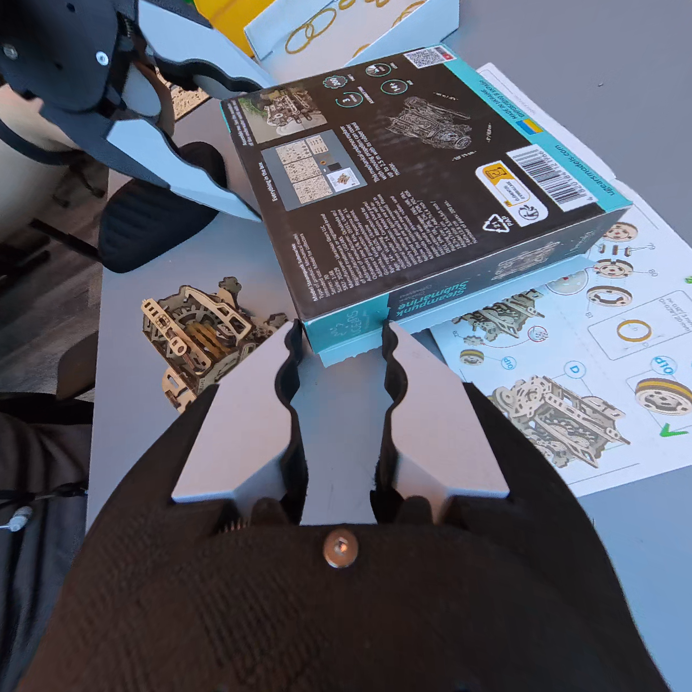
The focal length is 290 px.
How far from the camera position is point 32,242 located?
208.0 cm

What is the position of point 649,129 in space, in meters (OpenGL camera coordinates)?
(0.190, 0.135, -0.182)

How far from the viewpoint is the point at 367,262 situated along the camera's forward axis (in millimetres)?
132

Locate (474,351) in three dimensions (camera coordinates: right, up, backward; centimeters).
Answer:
(8.0, -0.4, -18.0)

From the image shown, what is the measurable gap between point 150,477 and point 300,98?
9.07 inches

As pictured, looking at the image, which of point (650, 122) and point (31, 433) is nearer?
point (650, 122)

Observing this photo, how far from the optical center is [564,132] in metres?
0.20

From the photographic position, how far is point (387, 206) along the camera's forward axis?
0.476ft

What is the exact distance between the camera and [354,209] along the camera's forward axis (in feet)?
0.48

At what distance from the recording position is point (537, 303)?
0.17m

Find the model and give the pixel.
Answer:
(194, 333)

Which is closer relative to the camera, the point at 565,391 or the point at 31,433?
the point at 565,391

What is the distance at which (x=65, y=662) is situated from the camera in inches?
1.63

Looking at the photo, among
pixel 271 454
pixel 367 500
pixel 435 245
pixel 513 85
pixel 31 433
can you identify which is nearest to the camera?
pixel 271 454

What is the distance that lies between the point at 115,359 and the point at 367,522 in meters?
0.30

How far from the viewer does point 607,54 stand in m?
0.21

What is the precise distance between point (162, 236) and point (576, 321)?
37.5cm

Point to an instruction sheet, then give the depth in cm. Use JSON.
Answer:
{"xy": [584, 367], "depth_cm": 15.9}

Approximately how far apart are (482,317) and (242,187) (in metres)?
0.28
